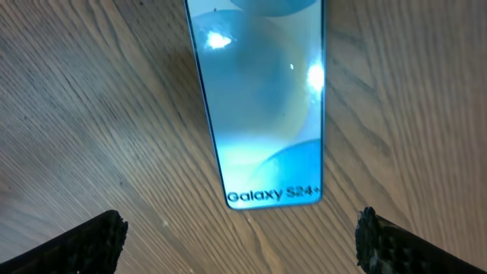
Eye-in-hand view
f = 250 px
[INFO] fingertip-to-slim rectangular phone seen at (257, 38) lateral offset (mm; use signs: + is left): -8
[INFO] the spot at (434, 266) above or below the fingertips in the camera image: below
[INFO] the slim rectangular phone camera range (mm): 139
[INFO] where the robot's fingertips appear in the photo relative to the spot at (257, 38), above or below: below
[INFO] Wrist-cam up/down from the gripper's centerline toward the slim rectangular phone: up
